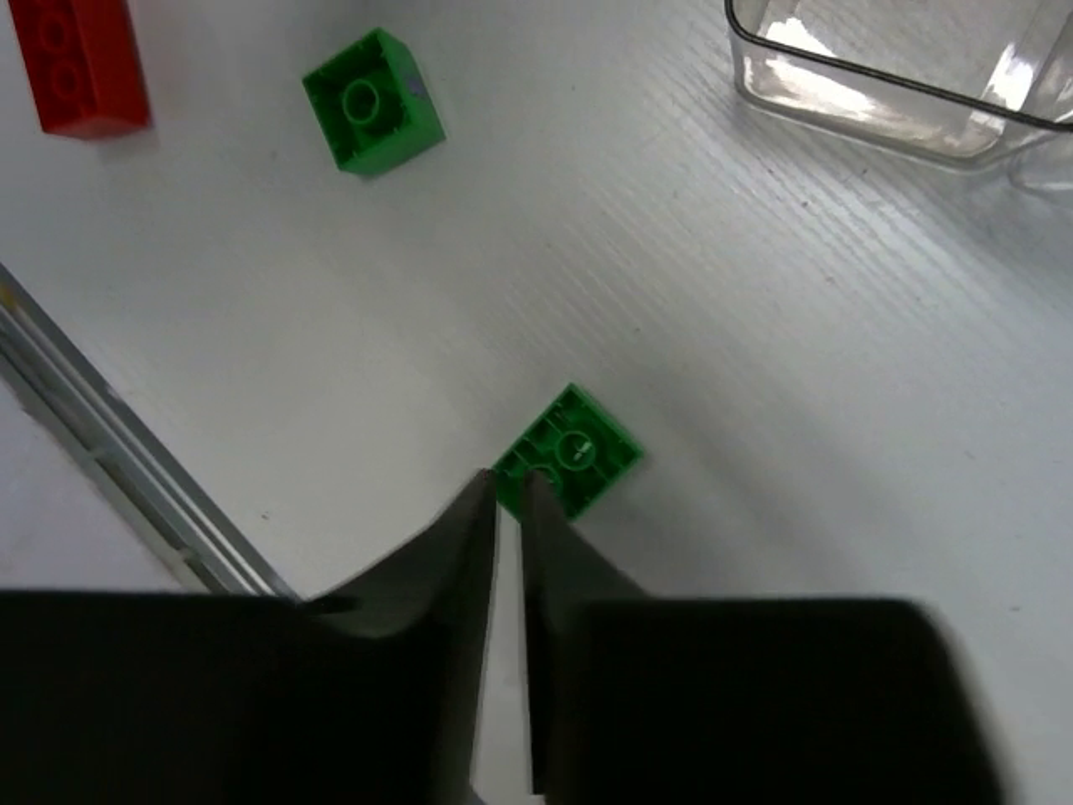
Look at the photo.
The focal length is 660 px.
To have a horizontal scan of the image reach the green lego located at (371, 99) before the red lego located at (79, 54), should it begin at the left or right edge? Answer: Right
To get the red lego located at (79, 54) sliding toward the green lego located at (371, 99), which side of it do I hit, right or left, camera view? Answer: Left
